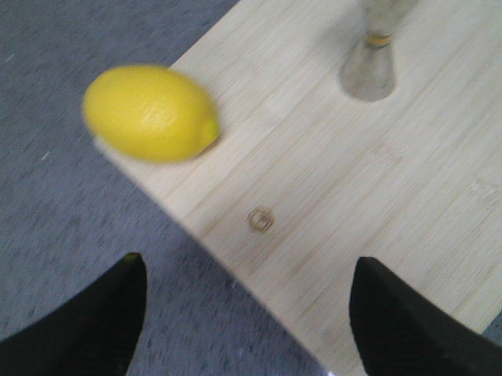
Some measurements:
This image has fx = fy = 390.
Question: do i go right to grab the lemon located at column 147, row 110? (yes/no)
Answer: No

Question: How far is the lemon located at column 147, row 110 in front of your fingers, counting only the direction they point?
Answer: 13 cm

